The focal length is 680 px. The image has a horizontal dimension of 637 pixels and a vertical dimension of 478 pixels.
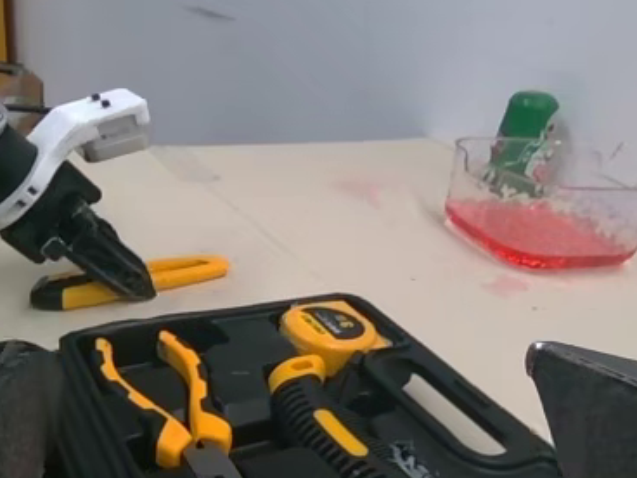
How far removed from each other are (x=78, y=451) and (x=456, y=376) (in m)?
0.20

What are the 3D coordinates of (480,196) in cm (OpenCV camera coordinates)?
(14.4, -3.7, 63.6)

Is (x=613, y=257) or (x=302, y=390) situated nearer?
(x=302, y=390)

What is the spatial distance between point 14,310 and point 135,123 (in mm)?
134

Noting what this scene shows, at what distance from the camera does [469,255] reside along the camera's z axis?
59.2 cm

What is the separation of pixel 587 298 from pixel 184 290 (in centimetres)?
31.2

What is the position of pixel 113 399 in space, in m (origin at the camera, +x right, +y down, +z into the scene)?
(-0.092, 0.072, 0.294)

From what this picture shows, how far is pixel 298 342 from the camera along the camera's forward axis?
0.37m

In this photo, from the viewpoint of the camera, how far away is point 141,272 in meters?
0.42

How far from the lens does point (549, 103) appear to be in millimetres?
746

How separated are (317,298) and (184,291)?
0.10m

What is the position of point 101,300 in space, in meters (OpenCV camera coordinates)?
(-0.137, 0.039, 0.415)

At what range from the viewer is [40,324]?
38.2 cm

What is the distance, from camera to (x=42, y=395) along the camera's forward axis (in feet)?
0.29

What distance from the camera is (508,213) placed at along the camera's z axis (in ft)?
2.06

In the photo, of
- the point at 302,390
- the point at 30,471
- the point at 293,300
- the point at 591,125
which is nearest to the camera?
the point at 30,471

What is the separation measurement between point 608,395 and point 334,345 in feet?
0.93

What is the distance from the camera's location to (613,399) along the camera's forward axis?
0.08 meters

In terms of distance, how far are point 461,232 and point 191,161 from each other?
0.29 m

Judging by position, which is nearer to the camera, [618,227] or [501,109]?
[618,227]

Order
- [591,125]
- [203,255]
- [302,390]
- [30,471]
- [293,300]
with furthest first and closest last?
[591,125] > [203,255] > [293,300] > [302,390] > [30,471]

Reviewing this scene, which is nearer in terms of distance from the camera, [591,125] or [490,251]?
[490,251]

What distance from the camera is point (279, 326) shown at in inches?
15.57
